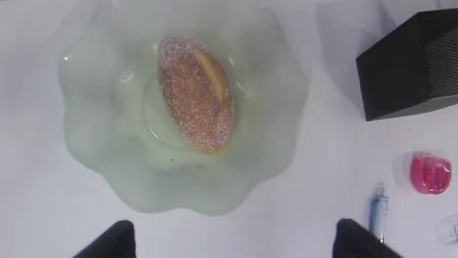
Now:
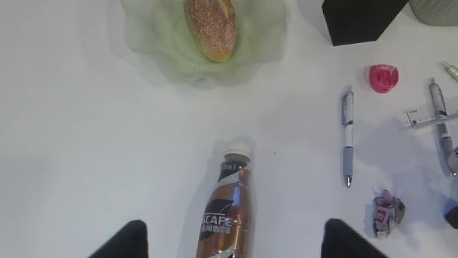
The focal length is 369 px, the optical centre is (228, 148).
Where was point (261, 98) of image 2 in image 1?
[263, 202]
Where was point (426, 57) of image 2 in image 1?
out of view
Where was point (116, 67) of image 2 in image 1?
[59, 157]
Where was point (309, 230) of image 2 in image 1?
out of view
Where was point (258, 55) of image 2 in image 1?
[263, 153]
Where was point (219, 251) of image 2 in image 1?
out of view
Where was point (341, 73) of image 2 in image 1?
[374, 163]
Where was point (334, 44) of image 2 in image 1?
[368, 118]
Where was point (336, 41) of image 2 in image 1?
[371, 116]
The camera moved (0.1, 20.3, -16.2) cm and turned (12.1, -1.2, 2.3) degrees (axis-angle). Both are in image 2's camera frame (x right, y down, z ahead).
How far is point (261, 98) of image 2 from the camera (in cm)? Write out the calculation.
In image 1: (263, 202)
Lens distortion: small
Corrected for the turn = (263, 202) rotated by (-12.1, 1.2, -2.3) degrees = (277, 284)
Shift in y = 284 - 98 = 186 px
Pixels from centre = 284 - 148 = 136 px
Depth = (focal length · move down - pixels from centre · move ahead) / shift = (369 · 20.3 - 136 · (-16.2)) / 186 = (7490.7 - (-2203.2)) / 186 = 9693.9 / 186 = 52.1 cm
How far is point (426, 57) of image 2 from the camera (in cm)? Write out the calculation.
In image 1: out of view, so can't triangulate
Depth by eye ≈ 56.9 cm
